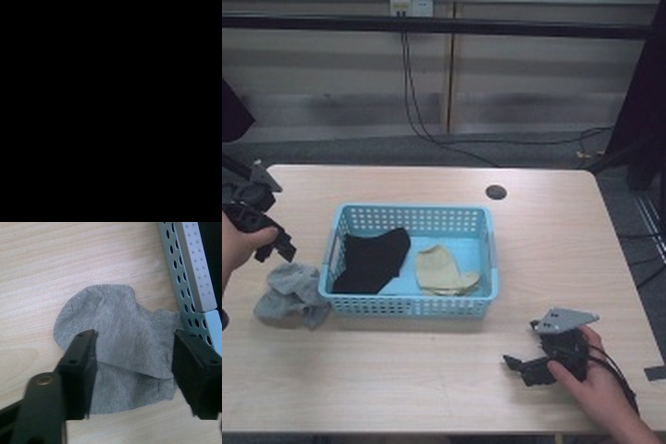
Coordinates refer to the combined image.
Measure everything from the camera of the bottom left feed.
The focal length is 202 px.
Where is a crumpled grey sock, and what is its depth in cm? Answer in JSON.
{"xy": [123, 342], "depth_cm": 20.8}
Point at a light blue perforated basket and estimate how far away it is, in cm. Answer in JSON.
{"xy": [197, 278], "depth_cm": 14.0}
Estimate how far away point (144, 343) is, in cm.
20.5
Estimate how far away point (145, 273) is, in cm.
21.6
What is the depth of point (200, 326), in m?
0.161
